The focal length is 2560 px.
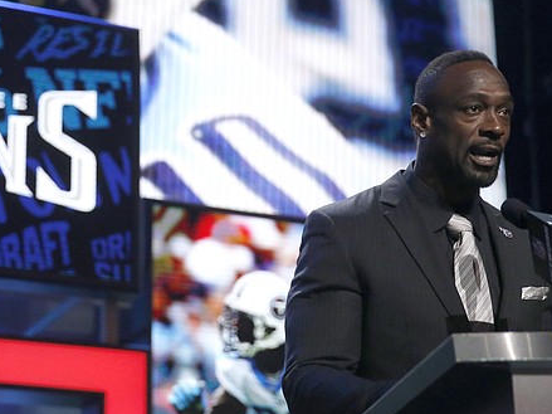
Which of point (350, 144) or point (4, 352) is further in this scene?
point (350, 144)

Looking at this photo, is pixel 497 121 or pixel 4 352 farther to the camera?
pixel 4 352

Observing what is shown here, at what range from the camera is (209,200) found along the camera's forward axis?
9545mm

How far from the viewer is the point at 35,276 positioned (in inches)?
300

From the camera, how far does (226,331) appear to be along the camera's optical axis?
883 cm

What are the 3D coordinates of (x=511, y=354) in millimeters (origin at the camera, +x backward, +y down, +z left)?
(-2329, 133, -213)

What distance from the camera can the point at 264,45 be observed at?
1024 cm

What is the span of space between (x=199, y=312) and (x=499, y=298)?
5272mm

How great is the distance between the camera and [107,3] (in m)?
9.64

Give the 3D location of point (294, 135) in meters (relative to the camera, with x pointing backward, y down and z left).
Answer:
(-10.11, -0.28, -0.07)

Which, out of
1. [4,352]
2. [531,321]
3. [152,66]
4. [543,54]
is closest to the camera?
[531,321]

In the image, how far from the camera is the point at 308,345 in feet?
11.0

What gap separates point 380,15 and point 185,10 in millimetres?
1312

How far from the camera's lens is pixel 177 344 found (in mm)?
8606

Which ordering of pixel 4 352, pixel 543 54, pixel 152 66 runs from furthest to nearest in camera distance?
pixel 543 54 → pixel 152 66 → pixel 4 352

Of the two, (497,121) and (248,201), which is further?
(248,201)

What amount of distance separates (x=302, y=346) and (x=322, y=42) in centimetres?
726

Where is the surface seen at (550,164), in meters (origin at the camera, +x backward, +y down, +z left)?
(-11.05, -0.18, -1.18)

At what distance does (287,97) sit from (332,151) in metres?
0.29

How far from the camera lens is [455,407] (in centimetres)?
259

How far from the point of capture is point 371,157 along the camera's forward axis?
10.4 meters

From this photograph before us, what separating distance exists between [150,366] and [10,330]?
108cm

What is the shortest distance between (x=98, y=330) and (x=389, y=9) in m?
3.25
